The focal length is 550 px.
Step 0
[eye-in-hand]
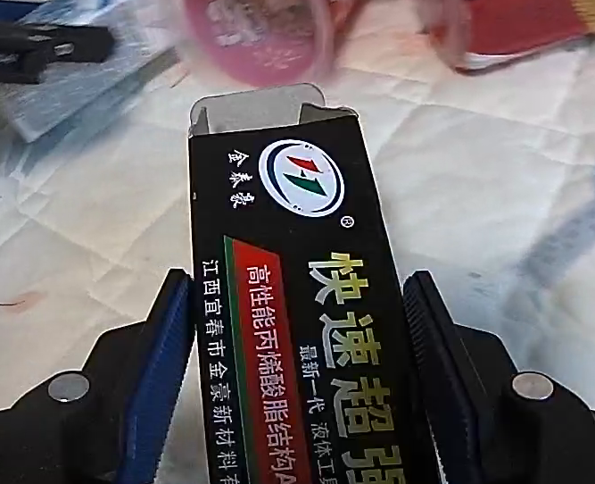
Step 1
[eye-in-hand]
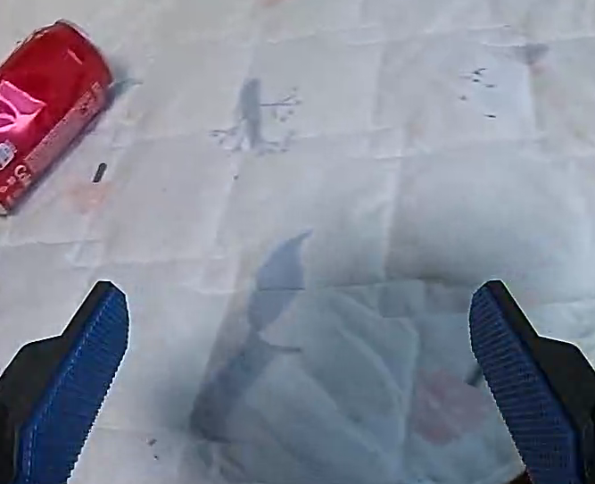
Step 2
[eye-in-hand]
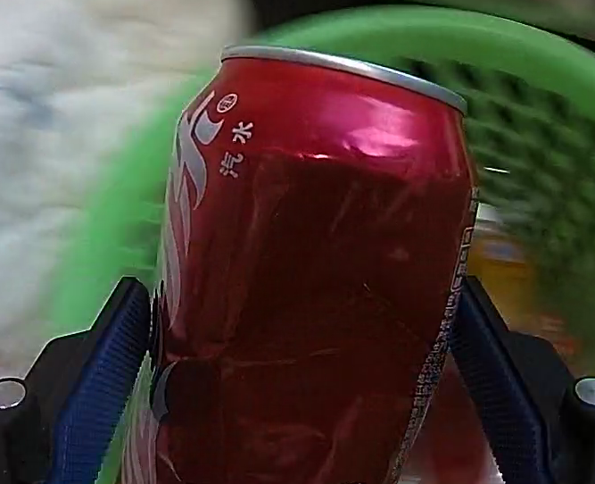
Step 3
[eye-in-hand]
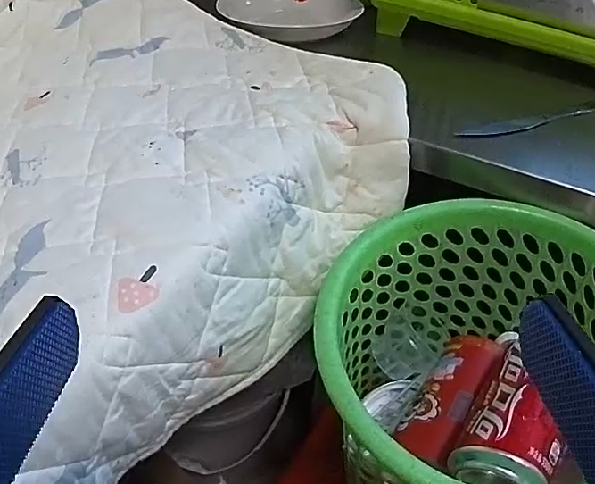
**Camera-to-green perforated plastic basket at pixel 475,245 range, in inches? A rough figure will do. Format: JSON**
{"result_in": 18}

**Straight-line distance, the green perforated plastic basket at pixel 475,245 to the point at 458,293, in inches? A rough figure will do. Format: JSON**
{"result_in": 2}

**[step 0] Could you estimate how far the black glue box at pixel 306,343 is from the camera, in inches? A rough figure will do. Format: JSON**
{"result_in": 4}

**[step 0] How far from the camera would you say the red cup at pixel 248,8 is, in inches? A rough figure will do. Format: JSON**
{"result_in": 11}

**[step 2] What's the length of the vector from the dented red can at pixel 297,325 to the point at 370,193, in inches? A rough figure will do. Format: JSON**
{"result_in": 1}

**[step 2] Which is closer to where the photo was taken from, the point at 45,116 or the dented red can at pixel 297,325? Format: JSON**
{"result": "dented red can at pixel 297,325"}

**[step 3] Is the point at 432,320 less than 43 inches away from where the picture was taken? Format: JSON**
{"result": true}

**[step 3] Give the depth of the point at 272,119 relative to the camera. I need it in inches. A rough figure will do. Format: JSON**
{"result_in": 18}

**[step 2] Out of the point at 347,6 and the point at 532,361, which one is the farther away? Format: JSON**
{"result": "point at 347,6"}

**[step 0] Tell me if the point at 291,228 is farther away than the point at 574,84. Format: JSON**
{"result": false}

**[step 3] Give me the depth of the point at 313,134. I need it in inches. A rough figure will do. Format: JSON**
{"result_in": 18}

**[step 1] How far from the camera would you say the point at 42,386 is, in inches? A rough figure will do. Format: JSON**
{"result_in": 3}

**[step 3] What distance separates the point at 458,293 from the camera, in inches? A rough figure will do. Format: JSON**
{"result_in": 19}

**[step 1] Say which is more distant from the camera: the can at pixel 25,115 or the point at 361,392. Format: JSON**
{"result": "can at pixel 25,115"}

